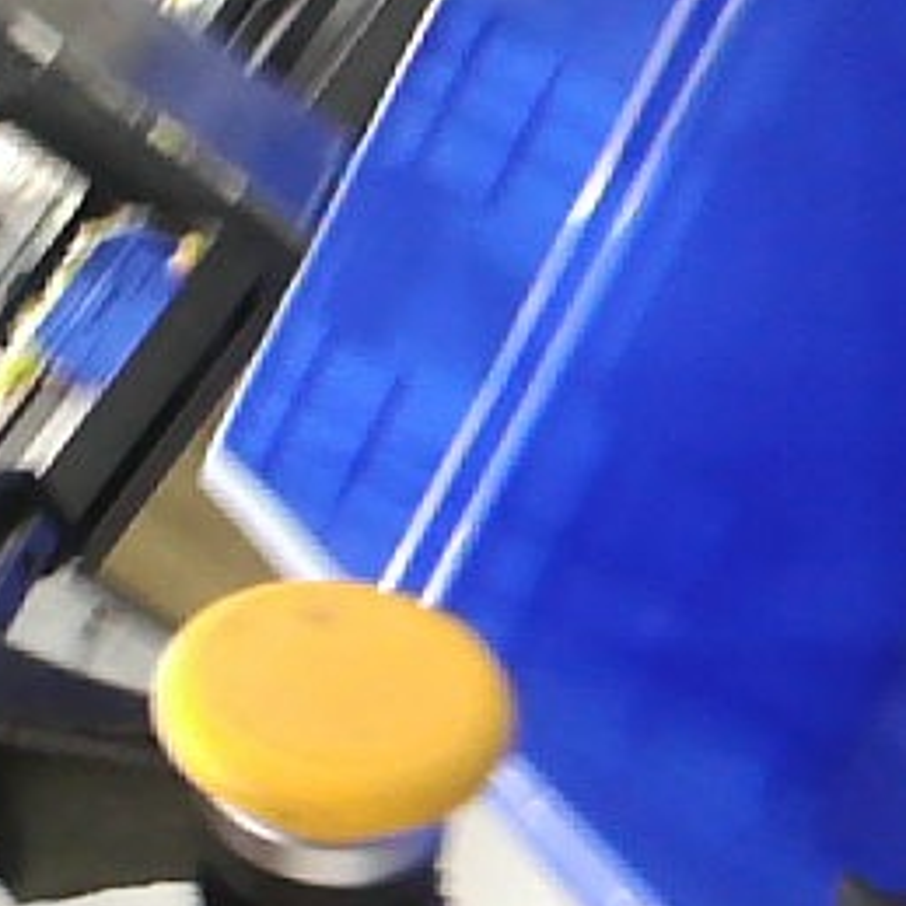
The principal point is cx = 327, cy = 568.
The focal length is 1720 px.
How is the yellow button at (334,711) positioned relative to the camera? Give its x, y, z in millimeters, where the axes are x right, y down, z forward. (1, 15, 180)
